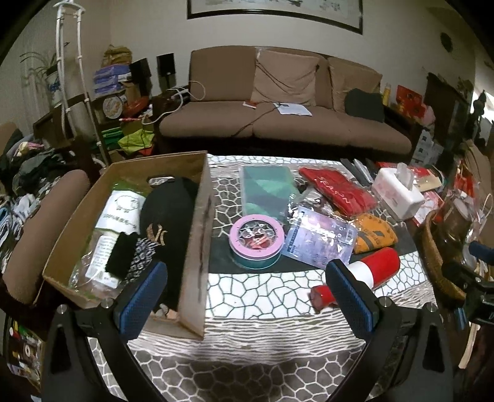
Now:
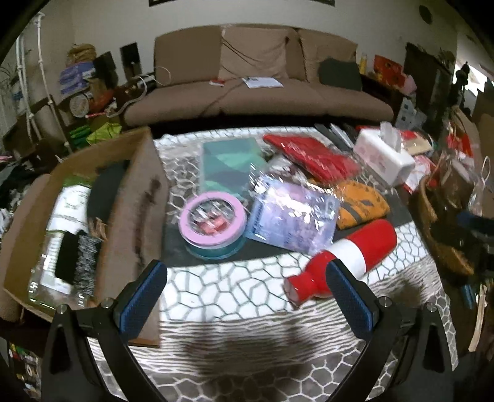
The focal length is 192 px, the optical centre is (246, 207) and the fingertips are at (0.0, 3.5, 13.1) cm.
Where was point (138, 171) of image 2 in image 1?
[202, 190]
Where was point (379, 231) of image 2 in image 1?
[387, 257]
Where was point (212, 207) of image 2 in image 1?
[258, 227]
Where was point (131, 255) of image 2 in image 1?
[198, 261]
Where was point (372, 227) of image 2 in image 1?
[381, 253]
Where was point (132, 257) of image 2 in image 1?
[198, 262]
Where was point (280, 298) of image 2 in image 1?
[306, 303]
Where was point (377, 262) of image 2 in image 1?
[382, 282]
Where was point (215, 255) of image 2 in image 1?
[256, 266]
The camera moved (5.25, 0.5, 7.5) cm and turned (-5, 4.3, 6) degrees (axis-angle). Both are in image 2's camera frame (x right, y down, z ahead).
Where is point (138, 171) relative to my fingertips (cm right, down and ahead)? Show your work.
Same point in image 1: (202, 190)
Lens distortion: too large to triangulate
Depth ≈ 24.1 cm
Right of the camera ≈ -15.5 cm
Down from the camera ≈ -5.3 cm
Offset = (right, down, depth) - fingertips = (-15.5, -5.3, 24.1) - (0.0, 3.5, 13.1) = (-15.5, -8.8, 11.0) cm
Would the fingertips close on that exact spot? no
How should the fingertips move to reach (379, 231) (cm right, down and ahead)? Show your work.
Same point in image 1: (387, 257)
Lens distortion: too large to triangulate
Depth ≈ 24.7 cm
Right of the camera ≈ 21.1 cm
Down from the camera ≈ 3.7 cm
Offset = (right, down, depth) - fingertips = (21.1, 3.7, 24.7) - (0.0, 3.5, 13.1) = (21.1, 0.2, 11.6) cm
Would the fingertips close on that exact spot? no
